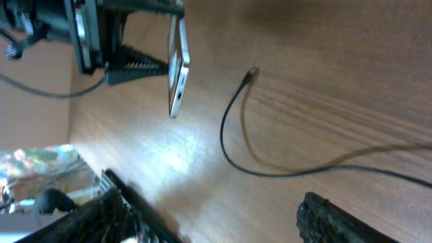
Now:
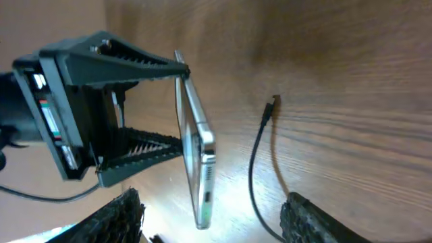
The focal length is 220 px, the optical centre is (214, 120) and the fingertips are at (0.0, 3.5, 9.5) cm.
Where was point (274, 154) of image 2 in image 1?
[243, 110]
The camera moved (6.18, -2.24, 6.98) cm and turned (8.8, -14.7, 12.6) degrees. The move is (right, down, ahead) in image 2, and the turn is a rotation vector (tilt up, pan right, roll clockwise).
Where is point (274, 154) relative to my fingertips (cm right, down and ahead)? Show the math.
In image 1: (243, 110)
Lens distortion: small
Corrected for the turn = (243, 110) rotated by (-8.8, 14.7, -12.6) degrees = (304, 131)
Parallax in x = 304 − 274 = 30 px
Pixels from centre = 304 − 214 = 90 px
Depth = (focal length × move right − pixels from centre × move ahead) / parallax = (220 × 6.18 − 90 × 6.98) / 30 = (1359.6 − 628.2) / 30 = 731.4 / 30 = 24.4 cm
Right of the camera = (x − centre x) × depth / focal length = (274 − 214) × 24.4 / 220 = 6.7 cm
Down from the camera = (y − centre y) × depth / focal length = (154 − 120) × 24.4 / 220 = 3.8 cm
Offset = (right, down, depth) − fingertips = (6.7, 3.8, 24.4) − (0.0, 3.5, 9.5) = (6.7, 0.3, 14.9) cm
Is that point where the fingertips would close? no
